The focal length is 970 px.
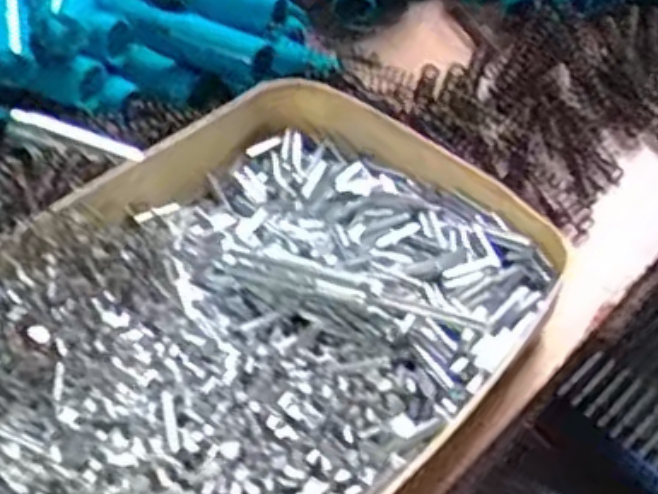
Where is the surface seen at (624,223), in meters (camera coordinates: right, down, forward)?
(0.179, -0.014, 0.568)

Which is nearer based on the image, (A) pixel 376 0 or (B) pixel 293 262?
(B) pixel 293 262

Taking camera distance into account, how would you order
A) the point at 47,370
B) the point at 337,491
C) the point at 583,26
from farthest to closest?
the point at 583,26
the point at 47,370
the point at 337,491

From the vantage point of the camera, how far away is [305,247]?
0.514 m

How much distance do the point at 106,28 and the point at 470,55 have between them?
0.790 ft

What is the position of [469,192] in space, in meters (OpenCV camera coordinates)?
(0.077, -0.030, 0.527)

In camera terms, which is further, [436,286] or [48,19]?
[48,19]

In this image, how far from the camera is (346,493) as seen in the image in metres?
0.406

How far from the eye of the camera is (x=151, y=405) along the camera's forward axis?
43.9 centimetres

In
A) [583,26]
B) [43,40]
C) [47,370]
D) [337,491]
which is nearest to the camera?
[337,491]

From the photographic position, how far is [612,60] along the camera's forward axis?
0.646 meters

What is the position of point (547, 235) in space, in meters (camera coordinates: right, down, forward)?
(0.114, -0.006, 0.495)

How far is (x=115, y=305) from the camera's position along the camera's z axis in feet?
1.595

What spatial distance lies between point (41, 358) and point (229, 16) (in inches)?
10.84

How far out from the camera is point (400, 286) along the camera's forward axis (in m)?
0.477

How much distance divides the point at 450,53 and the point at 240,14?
0.150m

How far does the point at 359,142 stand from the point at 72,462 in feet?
0.794

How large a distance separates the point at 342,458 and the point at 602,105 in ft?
1.074

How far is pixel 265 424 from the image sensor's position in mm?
426

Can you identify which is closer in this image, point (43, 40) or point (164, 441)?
point (164, 441)

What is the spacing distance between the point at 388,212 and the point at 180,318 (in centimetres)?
12.4

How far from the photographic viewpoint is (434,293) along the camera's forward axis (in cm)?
47.3

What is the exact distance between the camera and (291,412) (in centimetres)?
43.2
